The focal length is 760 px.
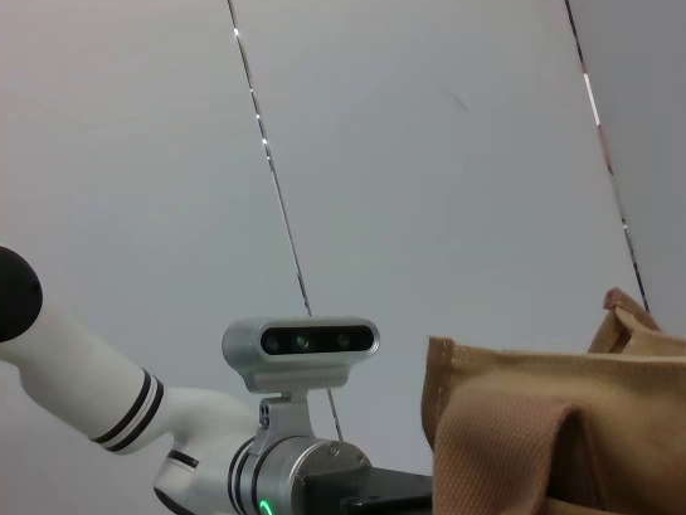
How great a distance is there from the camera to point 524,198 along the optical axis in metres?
0.96

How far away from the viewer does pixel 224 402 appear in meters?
0.57

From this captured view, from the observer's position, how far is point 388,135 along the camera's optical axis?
915 mm

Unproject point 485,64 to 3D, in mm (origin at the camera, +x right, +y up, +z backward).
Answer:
(177, 239, -951)

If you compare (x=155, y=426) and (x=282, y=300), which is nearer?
(x=155, y=426)

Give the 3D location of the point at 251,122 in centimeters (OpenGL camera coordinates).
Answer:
(-10.5, 15.4, -86.7)

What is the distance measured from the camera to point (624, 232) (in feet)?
3.29

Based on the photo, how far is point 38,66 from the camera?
80.5 cm

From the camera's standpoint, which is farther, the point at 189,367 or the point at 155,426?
the point at 189,367

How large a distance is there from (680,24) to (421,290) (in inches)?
15.66

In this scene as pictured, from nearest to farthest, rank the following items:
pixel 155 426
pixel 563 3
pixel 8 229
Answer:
pixel 155 426
pixel 8 229
pixel 563 3

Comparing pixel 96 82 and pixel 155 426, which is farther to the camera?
pixel 96 82

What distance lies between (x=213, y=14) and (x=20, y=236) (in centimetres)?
32.0

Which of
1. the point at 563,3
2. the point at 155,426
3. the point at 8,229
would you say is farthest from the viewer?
the point at 563,3

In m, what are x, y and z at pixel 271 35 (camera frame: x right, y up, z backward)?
(-0.082, 0.254, -0.876)

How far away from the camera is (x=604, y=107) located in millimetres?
962

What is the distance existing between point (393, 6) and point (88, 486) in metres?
0.64

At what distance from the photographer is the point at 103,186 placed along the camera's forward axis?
2.693 feet

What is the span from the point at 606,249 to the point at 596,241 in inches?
0.73

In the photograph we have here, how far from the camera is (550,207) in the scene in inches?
38.33

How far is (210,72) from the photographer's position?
85.6 cm

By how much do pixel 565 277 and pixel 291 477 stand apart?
616mm

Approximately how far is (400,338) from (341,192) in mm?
189
